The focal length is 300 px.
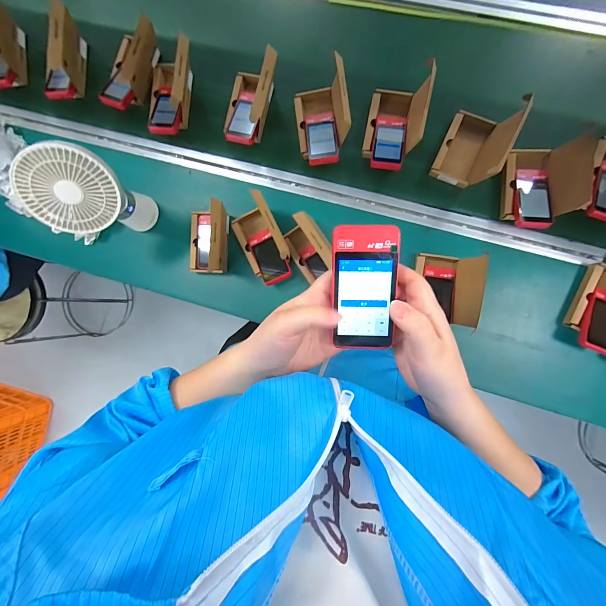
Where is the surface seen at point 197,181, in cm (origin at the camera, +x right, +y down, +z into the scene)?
(-24.6, -28.4, 71.0)

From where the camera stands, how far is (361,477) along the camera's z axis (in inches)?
9.36

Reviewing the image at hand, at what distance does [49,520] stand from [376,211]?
2.239ft

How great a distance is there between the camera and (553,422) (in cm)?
213.4

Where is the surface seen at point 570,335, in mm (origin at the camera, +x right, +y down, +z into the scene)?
(536, 65, 611)

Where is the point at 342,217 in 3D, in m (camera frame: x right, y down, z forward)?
(0.090, -0.195, 0.694)

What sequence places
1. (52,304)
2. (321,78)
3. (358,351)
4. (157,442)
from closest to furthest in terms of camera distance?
(157,442), (358,351), (321,78), (52,304)

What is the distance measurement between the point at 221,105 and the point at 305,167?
0.261 m

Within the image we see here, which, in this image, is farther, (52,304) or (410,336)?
(52,304)

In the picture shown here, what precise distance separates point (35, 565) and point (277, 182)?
2.290 feet

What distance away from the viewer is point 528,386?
2.064 ft

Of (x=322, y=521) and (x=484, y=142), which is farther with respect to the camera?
(x=484, y=142)

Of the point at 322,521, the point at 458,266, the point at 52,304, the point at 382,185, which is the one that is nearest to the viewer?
the point at 322,521

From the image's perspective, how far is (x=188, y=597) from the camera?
138mm

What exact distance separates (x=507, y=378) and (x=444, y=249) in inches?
11.73

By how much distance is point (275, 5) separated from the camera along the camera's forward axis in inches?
29.27

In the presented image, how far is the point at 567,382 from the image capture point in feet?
2.022

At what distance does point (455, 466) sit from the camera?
24.0cm

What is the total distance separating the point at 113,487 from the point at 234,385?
0.128 metres

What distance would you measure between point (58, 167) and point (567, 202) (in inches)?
36.03

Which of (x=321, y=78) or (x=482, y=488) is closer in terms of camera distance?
(x=482, y=488)

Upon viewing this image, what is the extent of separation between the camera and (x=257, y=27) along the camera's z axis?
2.555ft

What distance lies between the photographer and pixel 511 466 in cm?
30.6
